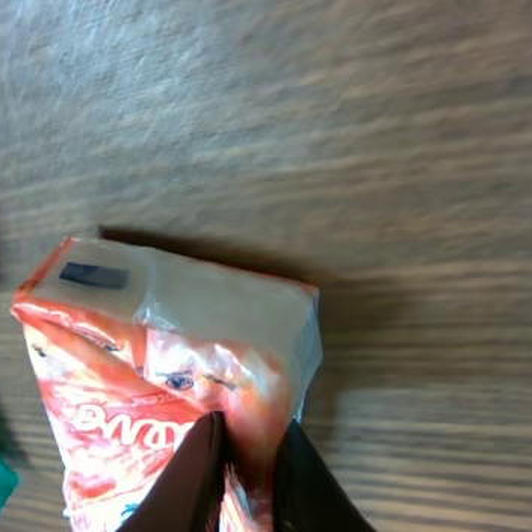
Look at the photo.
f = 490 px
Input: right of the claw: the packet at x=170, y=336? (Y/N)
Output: N.
